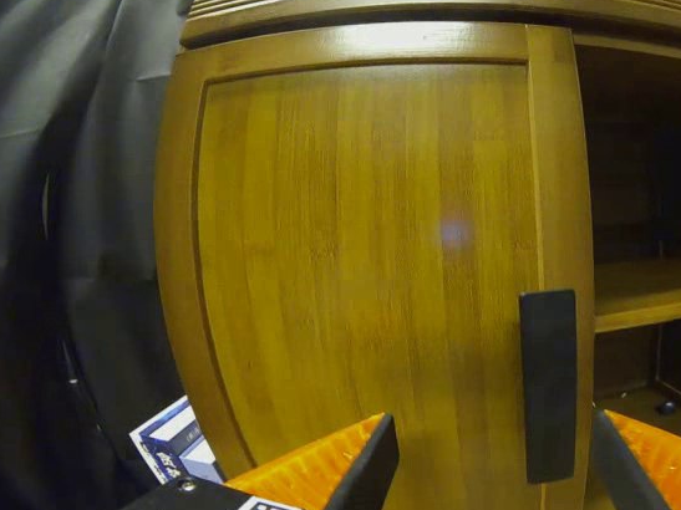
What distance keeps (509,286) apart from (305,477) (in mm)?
154

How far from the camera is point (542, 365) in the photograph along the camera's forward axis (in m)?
0.173

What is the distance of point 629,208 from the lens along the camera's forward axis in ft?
1.550

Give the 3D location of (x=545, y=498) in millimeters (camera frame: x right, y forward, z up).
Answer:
(122, 206, -202)

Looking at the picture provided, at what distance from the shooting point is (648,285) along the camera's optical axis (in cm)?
26.4

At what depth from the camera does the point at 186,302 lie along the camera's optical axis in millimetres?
237

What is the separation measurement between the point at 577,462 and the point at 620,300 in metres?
0.140

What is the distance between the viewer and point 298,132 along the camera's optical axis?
8.63 inches

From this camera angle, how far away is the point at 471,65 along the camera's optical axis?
19.5 centimetres

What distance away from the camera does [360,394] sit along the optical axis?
0.738ft

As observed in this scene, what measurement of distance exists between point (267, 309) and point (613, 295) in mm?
250

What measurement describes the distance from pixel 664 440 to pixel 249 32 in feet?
1.072

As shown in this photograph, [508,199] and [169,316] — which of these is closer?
[508,199]

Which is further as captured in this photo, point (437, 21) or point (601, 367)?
point (601, 367)

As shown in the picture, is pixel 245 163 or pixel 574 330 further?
pixel 245 163

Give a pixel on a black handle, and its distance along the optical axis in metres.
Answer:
[549, 386], 0.174 metres

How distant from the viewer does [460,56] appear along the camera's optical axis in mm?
196

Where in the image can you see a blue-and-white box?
[171, 435]

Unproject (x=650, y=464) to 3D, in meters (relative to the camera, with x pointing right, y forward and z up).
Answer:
(0.086, 0.079, -0.079)
